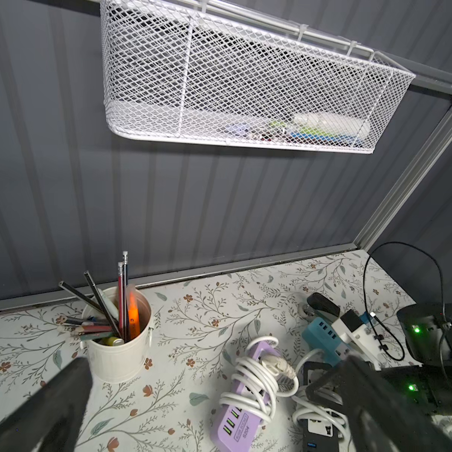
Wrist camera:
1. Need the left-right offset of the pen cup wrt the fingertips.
left 13.6 cm
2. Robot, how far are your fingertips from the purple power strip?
about 32.8 cm
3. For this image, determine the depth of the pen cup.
about 35.8 cm
